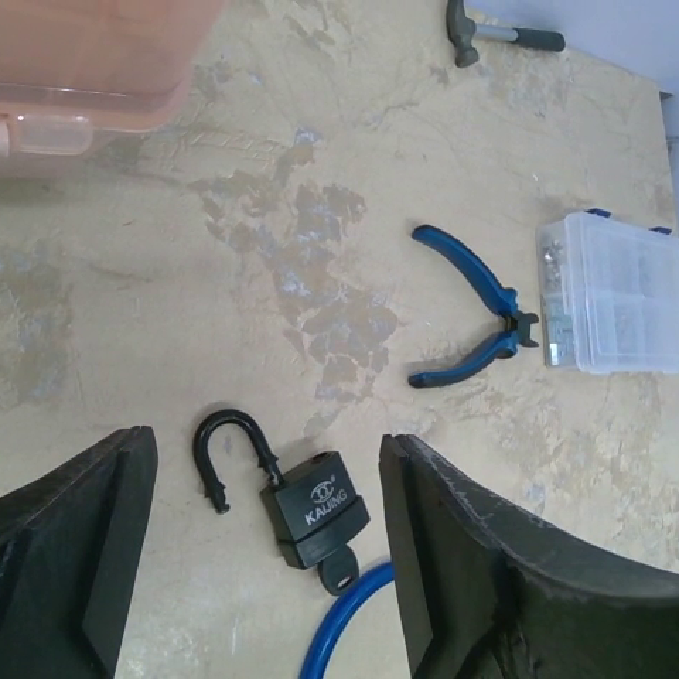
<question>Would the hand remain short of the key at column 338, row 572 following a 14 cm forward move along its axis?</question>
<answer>Nope</answer>
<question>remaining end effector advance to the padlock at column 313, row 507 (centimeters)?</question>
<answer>8.1 cm</answer>
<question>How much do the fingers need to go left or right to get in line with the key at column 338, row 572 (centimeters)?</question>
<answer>Right: 3.2 cm</answer>
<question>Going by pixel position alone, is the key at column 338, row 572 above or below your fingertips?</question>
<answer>Below</answer>
